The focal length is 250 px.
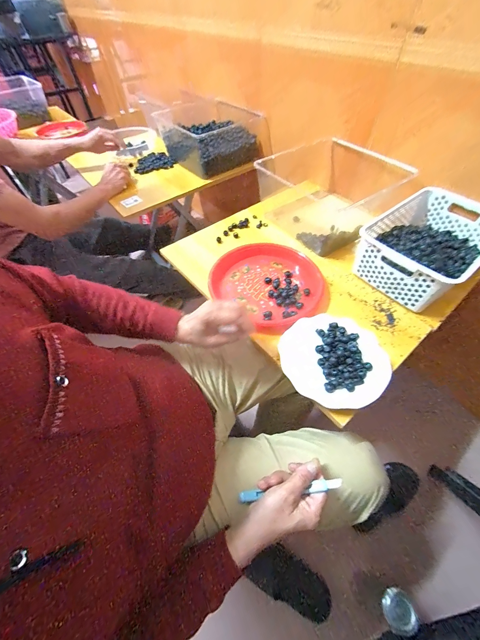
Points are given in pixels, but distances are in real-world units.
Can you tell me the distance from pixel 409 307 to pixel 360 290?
10.4cm

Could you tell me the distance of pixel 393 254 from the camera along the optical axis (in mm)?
497

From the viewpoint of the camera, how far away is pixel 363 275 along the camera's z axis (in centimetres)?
58.5

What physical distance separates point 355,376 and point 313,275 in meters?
0.25

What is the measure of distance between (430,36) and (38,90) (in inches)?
61.93

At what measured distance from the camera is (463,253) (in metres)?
0.56

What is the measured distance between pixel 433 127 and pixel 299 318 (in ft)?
1.83

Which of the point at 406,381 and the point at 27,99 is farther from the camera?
the point at 27,99

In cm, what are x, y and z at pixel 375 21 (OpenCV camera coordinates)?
(30.8, -67.8, 57.6)

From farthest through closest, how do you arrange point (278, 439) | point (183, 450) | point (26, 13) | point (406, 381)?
point (26, 13) > point (406, 381) > point (278, 439) > point (183, 450)

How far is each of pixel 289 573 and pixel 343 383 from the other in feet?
2.08

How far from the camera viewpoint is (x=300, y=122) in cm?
84.6

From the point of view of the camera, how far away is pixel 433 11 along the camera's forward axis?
49.3 cm

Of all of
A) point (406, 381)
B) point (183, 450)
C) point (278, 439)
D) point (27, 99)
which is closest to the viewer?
point (183, 450)

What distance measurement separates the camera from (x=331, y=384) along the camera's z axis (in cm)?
43.8

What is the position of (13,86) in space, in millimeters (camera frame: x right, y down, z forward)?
(-1044, -1077, 1170)

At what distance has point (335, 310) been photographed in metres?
0.55

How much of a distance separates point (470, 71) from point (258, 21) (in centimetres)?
67.2

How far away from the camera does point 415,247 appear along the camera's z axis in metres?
0.54

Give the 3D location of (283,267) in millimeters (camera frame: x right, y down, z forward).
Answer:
(107, -129, 626)

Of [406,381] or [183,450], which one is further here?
[406,381]

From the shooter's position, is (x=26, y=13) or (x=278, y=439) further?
(x=26, y=13)

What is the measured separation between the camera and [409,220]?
0.68 metres
